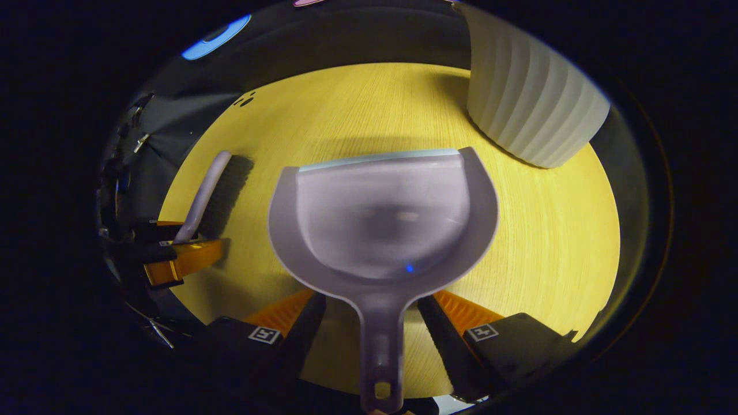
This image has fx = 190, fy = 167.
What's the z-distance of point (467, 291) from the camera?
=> About 12.7 centimetres from the camera.
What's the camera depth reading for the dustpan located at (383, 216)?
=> About 15.3 centimetres.
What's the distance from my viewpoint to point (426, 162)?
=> Point (426, 162) sits about 15.5 centimetres away.
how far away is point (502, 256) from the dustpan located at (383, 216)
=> It's about 11.8 centimetres.
